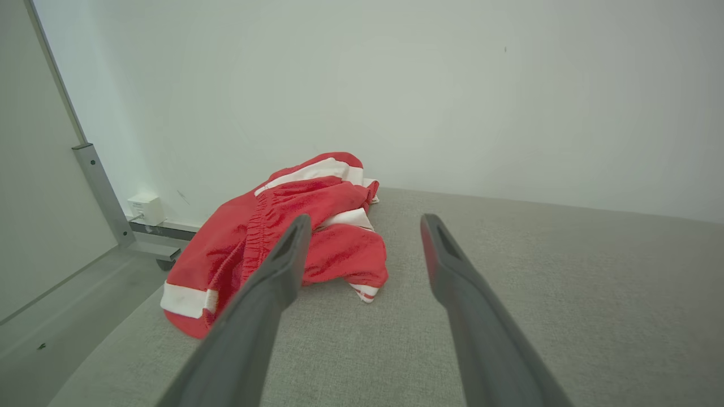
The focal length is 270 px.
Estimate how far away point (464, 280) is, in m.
0.08
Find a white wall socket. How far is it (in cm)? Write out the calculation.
Position in the image: (146, 208)
Opposite edges: (140, 192), (154, 226)
Size in the image = sqrt((154 - 140)**2 + (226 - 192)**2) = 37 px
Real size ~ 11.7 cm
Depth = focal length * real size / size in the image = 270 * 11.7 / 37 = 85.4 cm
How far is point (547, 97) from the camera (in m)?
0.54
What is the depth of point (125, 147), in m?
0.80
